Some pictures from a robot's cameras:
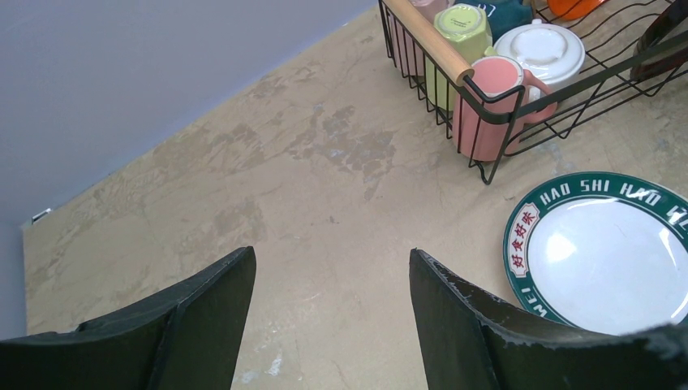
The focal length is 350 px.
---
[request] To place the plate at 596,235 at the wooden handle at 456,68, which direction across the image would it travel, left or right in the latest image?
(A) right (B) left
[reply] (B)
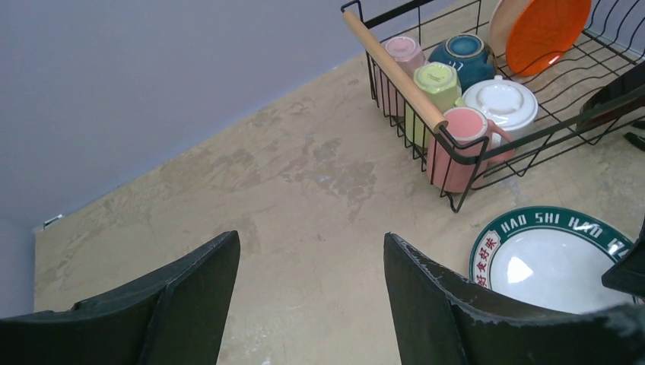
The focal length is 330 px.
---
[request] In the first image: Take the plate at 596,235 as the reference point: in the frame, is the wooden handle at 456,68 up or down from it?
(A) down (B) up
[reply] (B)
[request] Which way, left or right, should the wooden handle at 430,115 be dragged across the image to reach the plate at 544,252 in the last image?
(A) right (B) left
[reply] (A)
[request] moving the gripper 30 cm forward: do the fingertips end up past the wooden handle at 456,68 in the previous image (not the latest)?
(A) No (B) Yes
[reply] (B)
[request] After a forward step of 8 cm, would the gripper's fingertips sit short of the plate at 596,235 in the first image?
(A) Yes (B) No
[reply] (A)
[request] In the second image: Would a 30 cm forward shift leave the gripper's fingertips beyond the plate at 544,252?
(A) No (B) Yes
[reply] (B)
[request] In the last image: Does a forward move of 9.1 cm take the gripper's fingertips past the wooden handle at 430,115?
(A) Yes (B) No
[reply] (B)
